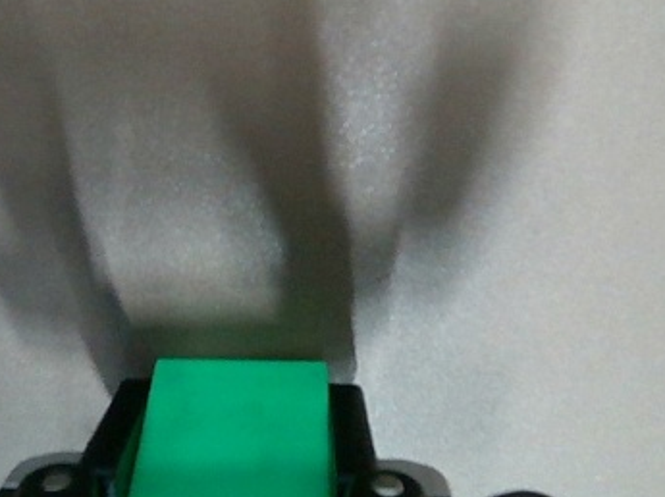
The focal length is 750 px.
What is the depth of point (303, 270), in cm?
14.3
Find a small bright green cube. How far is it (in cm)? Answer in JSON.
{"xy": [232, 480], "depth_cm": 12.7}
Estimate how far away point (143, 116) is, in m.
0.125
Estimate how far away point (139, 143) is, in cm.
12.7
